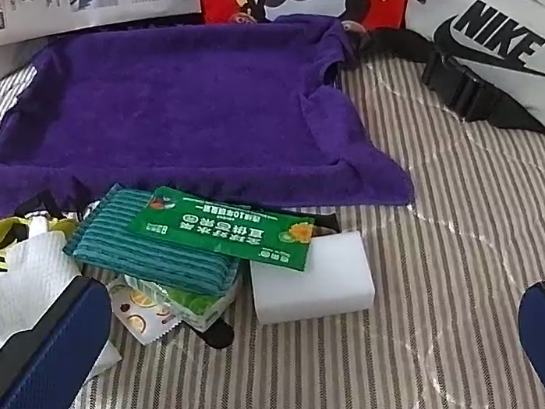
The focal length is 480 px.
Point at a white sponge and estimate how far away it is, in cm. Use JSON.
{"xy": [314, 289], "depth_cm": 30.5}
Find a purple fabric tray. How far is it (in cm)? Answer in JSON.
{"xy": [181, 113], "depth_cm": 45.8}
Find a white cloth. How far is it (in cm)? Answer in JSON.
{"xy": [17, 293], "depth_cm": 26.5}
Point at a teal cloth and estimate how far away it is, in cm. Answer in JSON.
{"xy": [149, 245], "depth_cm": 30.1}
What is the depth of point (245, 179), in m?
0.367
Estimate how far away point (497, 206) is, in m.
0.382
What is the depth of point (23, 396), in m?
0.064
